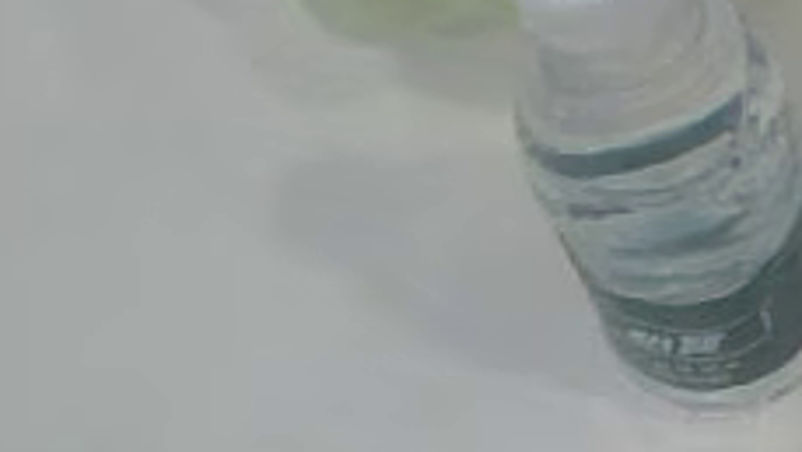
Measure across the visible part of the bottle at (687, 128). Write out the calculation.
Real span ≈ 5.5 cm
Opposite edges: (529, 174), (785, 101)
Span in pixels = √((785 − 529)² + (174 − 101)²) = 266 px
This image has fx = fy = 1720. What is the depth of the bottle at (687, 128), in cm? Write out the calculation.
Depth = focal length × real span / span in pixels = 1720 × 5.5 / 266 = 35.6 cm
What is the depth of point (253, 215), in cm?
51.2
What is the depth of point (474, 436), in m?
0.459
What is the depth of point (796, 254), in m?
0.385
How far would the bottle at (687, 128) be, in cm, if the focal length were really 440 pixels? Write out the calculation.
Depth = focal length × real span / span in pixels = 440 × 5.5 / 266 = 9.1 cm
